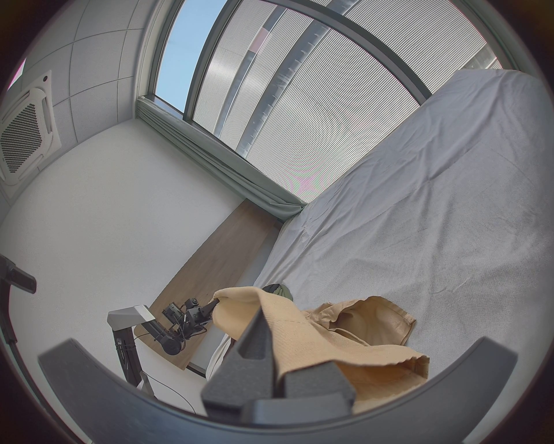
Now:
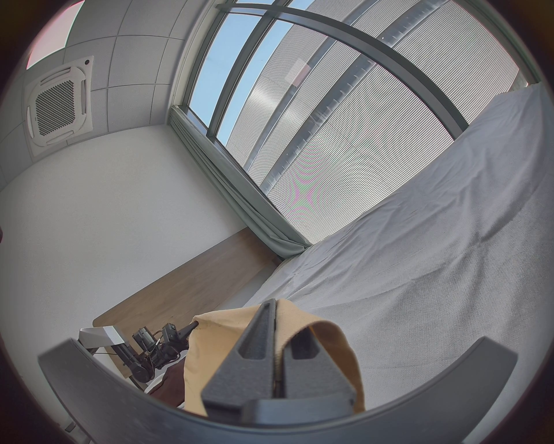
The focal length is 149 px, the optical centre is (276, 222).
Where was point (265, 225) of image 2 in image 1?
[263, 194]
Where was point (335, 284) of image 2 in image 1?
[345, 221]
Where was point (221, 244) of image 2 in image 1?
[227, 219]
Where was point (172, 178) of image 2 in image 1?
[161, 170]
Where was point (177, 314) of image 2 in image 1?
[210, 291]
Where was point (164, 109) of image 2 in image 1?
[131, 103]
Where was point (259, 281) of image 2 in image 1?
[269, 244]
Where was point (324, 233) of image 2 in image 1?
[316, 192]
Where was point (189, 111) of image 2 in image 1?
[156, 99]
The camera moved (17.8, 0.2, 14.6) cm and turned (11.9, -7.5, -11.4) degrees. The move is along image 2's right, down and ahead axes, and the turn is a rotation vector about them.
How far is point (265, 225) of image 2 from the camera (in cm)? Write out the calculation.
In image 1: (263, 194)
Lens distortion: small
Without the rotation = (263, 194) rotated by (-11.9, 7.5, 11.4) degrees = (285, 225)
Disparity in x = 285 - 265 = 20 px
Pixels from centre = 285 - 276 = 9 px
Depth = (focal length * move right - pixels from centre * move ahead) / disparity = (149 * 17.8 - 9 * 14.6) / 20 = (2652.2 - 131.4) / 20 = 2520.8 / 20 = 126.0 cm
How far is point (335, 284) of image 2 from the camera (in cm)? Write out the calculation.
In image 1: (345, 221)
Lens distortion: too large to triangulate
Estimated depth ≈ 39.2 cm
